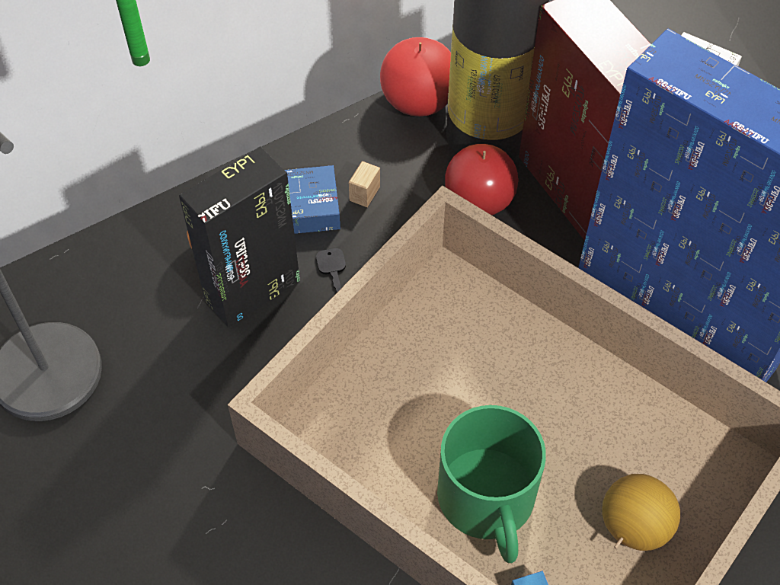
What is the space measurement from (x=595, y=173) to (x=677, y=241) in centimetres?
14.5

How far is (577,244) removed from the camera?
1.14 m

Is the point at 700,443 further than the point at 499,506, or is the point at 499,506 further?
the point at 700,443

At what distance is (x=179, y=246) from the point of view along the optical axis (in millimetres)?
1139

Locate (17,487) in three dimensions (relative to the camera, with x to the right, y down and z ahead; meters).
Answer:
(-0.326, 0.171, 0.996)

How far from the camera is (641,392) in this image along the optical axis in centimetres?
104.4

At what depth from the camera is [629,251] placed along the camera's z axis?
3.277 ft

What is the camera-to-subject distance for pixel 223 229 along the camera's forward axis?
3.187ft

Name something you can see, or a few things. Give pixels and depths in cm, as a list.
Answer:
- block [364,183]: 114.2 cm

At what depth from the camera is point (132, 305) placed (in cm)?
110.0

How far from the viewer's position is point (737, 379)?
0.97m

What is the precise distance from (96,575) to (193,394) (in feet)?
0.60

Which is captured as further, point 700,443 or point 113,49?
point 113,49

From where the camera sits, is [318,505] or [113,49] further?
[113,49]

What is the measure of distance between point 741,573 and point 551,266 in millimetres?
309

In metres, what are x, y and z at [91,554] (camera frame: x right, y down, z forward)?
(-0.252, 0.221, 0.963)

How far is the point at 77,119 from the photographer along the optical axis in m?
1.27

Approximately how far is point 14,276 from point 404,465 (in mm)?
432
